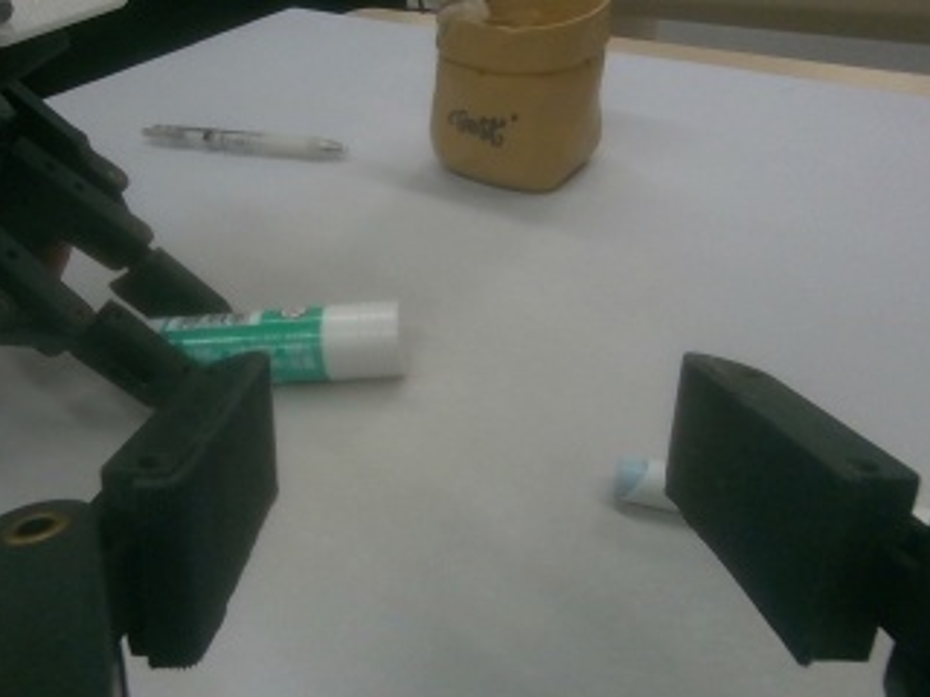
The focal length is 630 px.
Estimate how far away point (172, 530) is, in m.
0.07
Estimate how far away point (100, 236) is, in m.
0.22
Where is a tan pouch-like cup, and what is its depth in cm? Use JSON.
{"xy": [521, 59], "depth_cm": 26.7}
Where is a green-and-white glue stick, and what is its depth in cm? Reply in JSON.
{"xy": [326, 341], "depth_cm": 21.0}
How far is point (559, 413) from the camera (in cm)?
20.4
